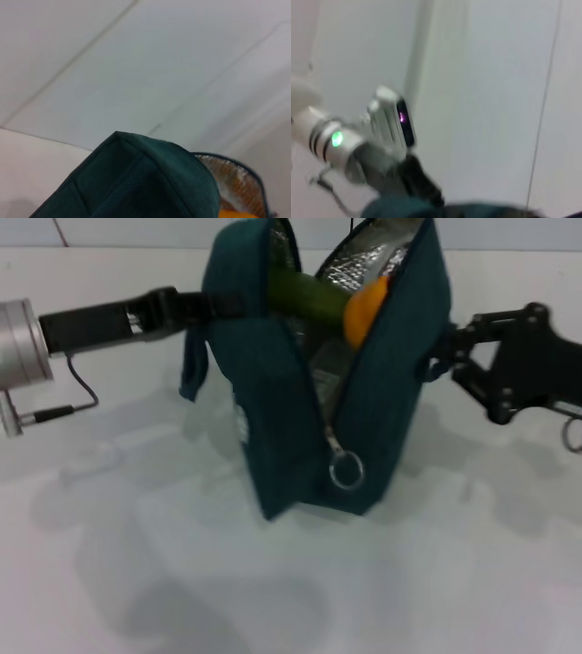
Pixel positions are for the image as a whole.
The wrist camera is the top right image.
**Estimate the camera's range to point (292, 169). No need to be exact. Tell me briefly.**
From the lens, point (292, 169) is about 1.50 m away.

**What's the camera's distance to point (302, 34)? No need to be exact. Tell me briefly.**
Measured from the camera, point (302, 34) is 1.50 m away.

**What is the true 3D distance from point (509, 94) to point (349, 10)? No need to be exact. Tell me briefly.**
Point (509, 94) and point (349, 10) are 1.00 m apart.

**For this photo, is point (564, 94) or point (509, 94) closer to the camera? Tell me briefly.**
Depth-wise, of point (564, 94) and point (509, 94), the nearer is point (564, 94).

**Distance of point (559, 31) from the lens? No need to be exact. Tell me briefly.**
From the lens, point (559, 31) is about 0.66 m away.

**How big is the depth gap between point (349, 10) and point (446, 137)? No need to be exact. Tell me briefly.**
Point (349, 10) is farther from the camera than point (446, 137) by 0.47 m.

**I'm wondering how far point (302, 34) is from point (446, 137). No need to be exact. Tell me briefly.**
The Euclidean distance from point (446, 137) to point (302, 34) measures 0.84 m.

